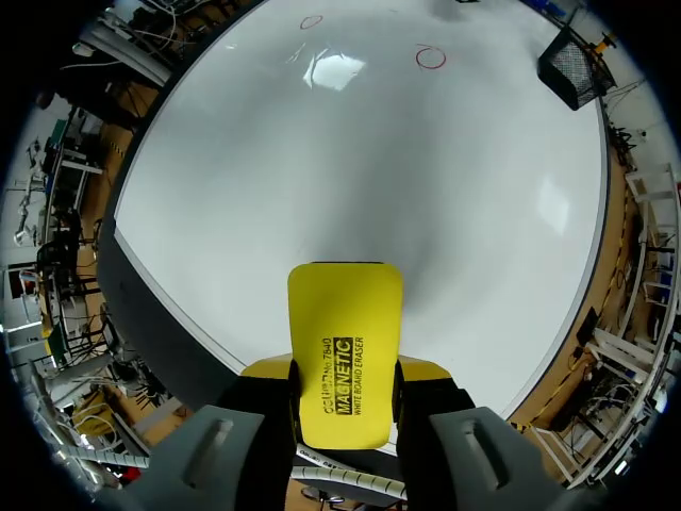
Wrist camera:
Question: Tell me the distance from the camera to the point at x=216, y=343. Give it in inches.
Answer: 7.2in

Question: Tell me the distance from the camera to the point at x=333, y=344. Give it in inches.
Answer: 3.3in

Question: Tell me the distance from the camera to the point at x=439, y=224. Give it in inches.
Answer: 6.0in

